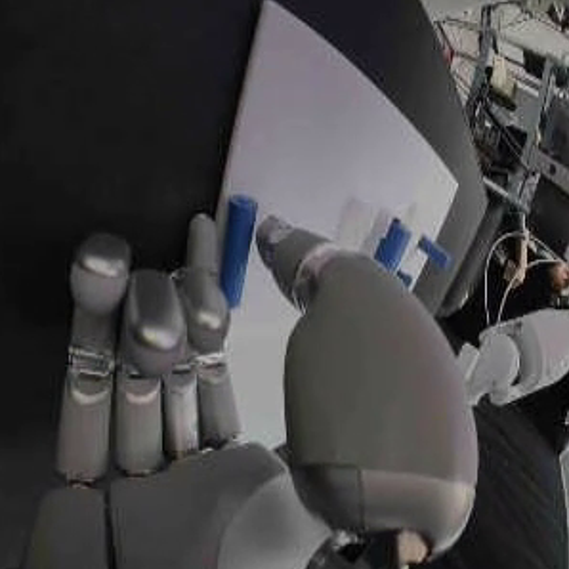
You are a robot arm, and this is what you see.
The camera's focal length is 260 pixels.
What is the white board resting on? A dark surface
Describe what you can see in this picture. A grey robotic hand reaches over a white board with blue objects on it, with cables and equipment in the background.
How far back from the lens is pixel (335, 199)? Use cm. 18 centimetres
Please determine whether the short blue peg at (237, 249) is closer to the camera than pixel (388, 67). (Y/N) Y
Pixel (27, 239) is how far from the camera? Use cm. 8 centimetres
Looking at this photo, would you say pixel (46, 153) is nearer to the camera than pixel (230, 188)? (Y/N) Y
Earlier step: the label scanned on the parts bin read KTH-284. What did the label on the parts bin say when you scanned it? The label read KTH-284.
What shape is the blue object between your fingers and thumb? It is a long, thin cylinder.
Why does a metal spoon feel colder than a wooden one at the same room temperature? Metal conducts heat away from the skin faster than wood does.
